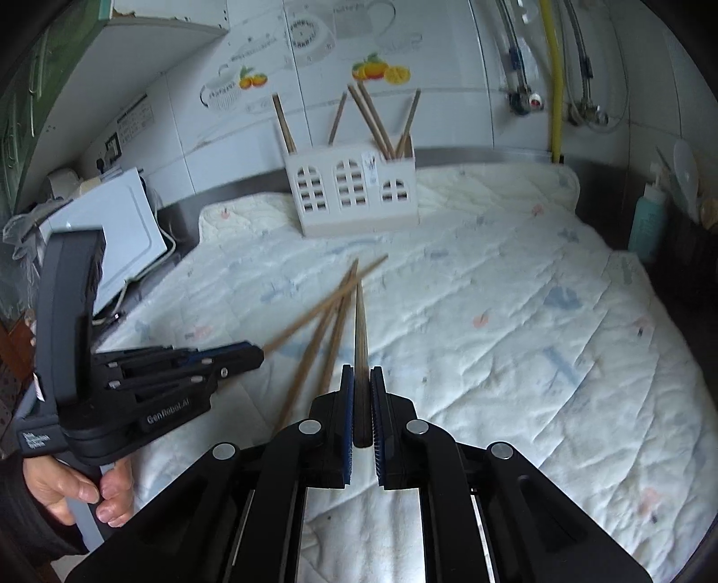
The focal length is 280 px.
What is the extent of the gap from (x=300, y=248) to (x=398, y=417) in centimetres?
36.1

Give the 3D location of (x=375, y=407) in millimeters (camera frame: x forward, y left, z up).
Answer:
(93, -6, -36)

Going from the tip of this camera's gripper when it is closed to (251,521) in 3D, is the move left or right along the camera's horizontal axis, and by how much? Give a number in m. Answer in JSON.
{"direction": "left", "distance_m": 0.024}

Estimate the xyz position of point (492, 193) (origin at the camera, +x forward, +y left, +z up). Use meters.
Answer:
(0.405, -0.229, 0.191)

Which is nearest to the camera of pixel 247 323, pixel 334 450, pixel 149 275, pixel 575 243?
pixel 334 450

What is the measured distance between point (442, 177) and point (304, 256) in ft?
0.86

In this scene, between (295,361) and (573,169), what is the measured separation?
538 millimetres

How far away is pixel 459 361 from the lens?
0.639 ft

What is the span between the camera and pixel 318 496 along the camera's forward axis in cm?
13.1

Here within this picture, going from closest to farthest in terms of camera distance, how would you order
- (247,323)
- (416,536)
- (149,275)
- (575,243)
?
(416,536) < (247,323) < (575,243) < (149,275)

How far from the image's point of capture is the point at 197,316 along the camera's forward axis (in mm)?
308

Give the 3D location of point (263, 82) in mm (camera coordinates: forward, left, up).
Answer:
(378, 181, 426)

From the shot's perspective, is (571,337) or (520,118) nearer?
(571,337)

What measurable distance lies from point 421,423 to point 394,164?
0.36m

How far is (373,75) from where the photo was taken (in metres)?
0.35

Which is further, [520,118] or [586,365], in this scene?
[520,118]

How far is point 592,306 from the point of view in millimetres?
201

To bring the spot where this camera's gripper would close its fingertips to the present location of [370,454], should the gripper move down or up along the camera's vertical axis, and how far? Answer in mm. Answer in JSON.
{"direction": "down", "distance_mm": 54}

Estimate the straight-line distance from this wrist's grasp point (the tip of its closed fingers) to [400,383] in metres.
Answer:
0.07

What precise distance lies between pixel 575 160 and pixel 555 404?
1.501ft

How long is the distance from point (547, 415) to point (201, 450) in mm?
245

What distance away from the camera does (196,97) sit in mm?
399

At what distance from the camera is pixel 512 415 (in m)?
0.15

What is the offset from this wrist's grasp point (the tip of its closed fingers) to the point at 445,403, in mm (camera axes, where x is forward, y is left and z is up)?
(40, -57, -29)

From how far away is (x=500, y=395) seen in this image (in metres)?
0.16

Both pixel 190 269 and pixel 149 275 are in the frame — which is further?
pixel 149 275

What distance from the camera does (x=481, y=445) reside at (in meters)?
0.14
